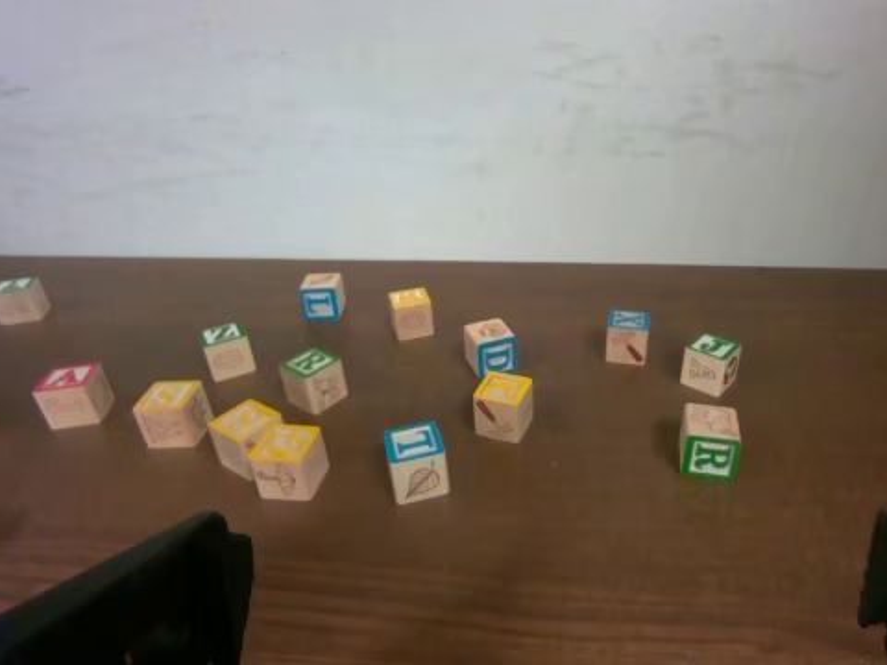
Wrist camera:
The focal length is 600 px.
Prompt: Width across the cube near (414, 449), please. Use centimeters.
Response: ~2.8 centimeters

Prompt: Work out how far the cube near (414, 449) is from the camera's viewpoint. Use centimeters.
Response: ~32.7 centimeters

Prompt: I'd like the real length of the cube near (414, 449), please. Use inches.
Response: ~1.6 inches

